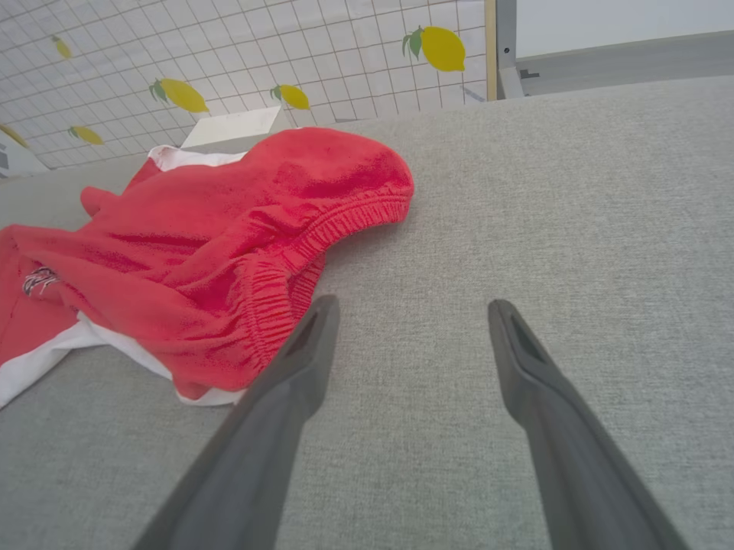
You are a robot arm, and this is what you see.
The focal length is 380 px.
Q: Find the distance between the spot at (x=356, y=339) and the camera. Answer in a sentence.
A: The depth is 0.197 m.
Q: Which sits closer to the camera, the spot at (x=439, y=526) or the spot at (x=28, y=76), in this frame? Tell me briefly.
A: The spot at (x=439, y=526), by the look of it.
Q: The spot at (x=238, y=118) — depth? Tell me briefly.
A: Estimated at 0.879 m.
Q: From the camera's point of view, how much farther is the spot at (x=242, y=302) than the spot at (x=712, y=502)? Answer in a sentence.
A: Depth difference is 0.064 m.
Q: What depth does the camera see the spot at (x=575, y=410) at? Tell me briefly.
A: Around 0.069 m.
